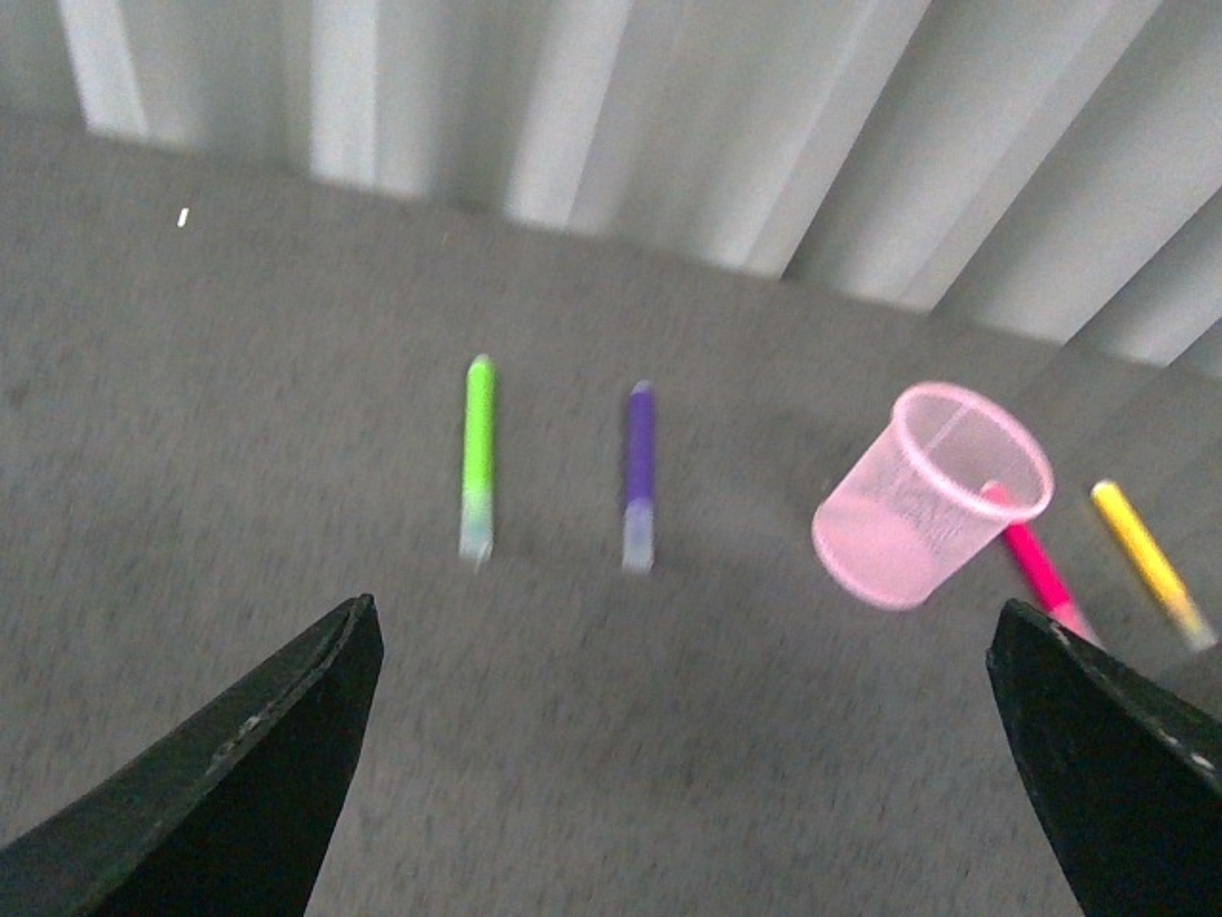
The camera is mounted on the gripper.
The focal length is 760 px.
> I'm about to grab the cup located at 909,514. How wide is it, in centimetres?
7.3 centimetres
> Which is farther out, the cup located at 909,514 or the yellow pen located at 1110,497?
the yellow pen
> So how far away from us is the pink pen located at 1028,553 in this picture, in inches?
19.3 inches
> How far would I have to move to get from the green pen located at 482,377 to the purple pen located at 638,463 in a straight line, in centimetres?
10.4 centimetres
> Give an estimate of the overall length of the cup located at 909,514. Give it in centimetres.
13.1 centimetres
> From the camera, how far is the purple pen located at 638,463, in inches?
17.4 inches
